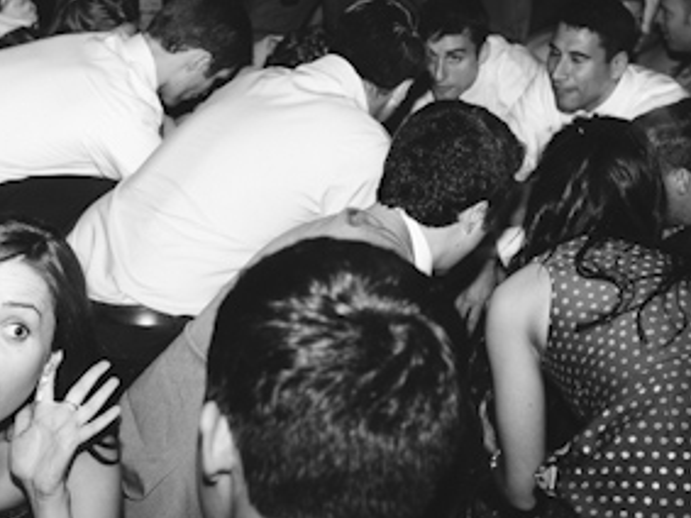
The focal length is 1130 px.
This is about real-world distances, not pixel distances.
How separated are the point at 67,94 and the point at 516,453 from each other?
148 centimetres

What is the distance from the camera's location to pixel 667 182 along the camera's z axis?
9.63 ft

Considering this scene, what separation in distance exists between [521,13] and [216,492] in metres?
5.58

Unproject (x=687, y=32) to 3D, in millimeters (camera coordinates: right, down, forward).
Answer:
(1275, -848, 4318)

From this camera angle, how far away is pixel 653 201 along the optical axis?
2316 mm

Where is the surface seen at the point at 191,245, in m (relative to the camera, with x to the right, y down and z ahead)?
(-0.37, -0.03, 2.71)

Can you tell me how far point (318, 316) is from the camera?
121 cm

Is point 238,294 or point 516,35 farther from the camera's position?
point 516,35

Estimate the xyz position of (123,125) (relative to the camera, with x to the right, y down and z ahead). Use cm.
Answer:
(-59, -35, 294)

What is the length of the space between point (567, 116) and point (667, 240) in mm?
1234

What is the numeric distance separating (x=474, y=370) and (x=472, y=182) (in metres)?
0.52

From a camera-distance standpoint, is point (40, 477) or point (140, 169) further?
point (140, 169)

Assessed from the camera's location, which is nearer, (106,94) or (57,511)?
(57,511)

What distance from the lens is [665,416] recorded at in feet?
6.40

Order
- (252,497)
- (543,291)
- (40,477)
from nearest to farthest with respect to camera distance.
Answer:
1. (252,497)
2. (40,477)
3. (543,291)

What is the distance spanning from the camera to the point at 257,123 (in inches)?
106

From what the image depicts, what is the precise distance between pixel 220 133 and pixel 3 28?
158cm

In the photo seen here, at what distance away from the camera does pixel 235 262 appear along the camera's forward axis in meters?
2.75

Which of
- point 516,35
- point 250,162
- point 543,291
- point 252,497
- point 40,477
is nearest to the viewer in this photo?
point 252,497

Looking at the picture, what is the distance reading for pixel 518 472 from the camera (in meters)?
2.29

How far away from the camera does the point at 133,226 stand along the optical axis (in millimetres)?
2721

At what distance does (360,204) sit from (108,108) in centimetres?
74

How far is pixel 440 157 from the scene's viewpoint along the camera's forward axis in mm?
2326
